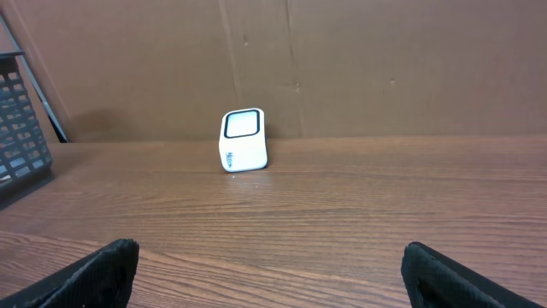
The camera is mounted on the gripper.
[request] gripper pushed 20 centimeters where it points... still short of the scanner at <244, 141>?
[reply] yes
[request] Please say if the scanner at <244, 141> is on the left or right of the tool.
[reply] Left!
